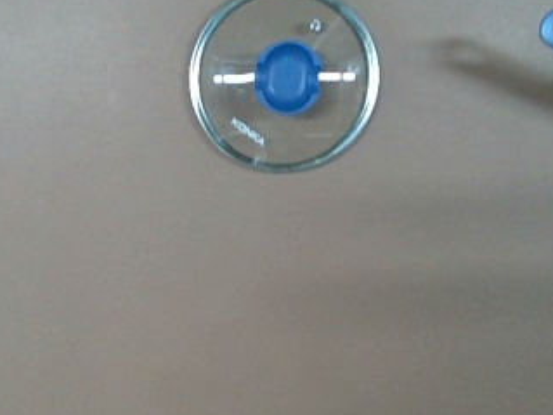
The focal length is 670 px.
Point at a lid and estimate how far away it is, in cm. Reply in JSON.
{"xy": [283, 70], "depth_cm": 57.1}
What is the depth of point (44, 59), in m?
0.636
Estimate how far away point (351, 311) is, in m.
0.656
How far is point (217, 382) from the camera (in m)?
0.674
